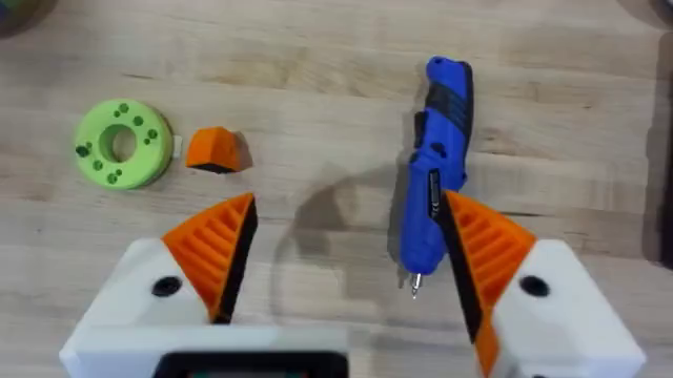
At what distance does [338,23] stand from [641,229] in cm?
37.3

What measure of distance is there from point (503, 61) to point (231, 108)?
28.3 centimetres

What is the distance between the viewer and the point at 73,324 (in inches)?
15.12

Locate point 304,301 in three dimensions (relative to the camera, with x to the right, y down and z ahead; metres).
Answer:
(-0.037, 0.119, 0.384)

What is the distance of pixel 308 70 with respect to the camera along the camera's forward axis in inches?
15.59

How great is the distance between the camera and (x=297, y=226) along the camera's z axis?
0.388 m

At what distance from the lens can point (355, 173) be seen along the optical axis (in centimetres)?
39.0

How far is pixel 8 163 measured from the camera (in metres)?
0.392

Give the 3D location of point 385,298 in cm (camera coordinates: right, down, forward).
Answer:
(4.4, 11.6, 38.4)

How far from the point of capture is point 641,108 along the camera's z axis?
39.4 cm

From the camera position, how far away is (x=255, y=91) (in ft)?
1.295

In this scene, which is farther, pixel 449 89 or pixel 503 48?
pixel 503 48

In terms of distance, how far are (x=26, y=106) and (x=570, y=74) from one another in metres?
0.560

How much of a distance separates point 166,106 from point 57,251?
0.599 feet

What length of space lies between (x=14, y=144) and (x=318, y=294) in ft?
1.135

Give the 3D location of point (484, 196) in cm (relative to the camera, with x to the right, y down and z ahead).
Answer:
(14.4, 1.4, 38.9)

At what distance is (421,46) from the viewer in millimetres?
397

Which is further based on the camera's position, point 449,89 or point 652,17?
point 652,17

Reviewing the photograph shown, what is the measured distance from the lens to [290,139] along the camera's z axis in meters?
0.392

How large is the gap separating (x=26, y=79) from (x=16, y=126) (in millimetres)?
50
